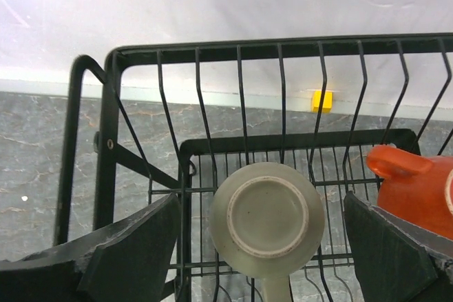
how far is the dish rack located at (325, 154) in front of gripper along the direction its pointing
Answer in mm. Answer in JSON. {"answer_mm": 193}
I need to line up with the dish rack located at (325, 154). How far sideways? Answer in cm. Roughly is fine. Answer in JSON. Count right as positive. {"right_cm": 9}
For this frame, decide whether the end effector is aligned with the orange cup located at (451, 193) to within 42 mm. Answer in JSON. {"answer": false}
